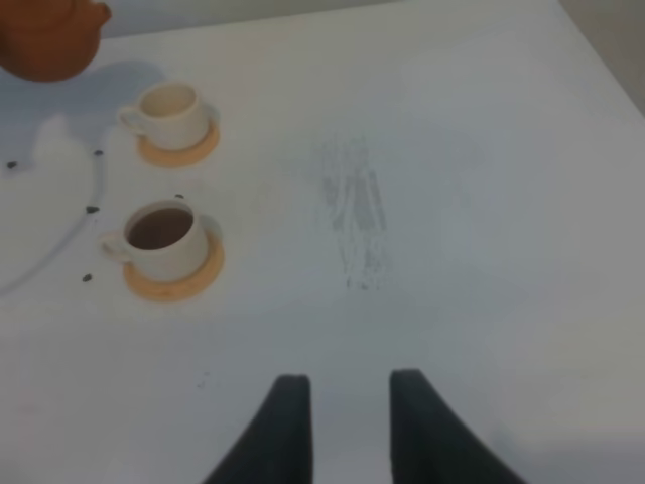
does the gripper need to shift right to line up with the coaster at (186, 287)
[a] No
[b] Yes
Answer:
a
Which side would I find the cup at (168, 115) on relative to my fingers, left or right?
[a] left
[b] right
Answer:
a
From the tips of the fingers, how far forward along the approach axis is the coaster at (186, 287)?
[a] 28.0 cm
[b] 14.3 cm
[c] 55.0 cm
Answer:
a
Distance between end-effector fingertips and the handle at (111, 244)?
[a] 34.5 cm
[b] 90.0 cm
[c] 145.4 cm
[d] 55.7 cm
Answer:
a
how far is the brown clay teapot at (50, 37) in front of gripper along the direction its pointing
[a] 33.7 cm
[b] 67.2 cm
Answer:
a
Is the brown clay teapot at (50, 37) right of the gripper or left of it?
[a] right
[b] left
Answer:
b
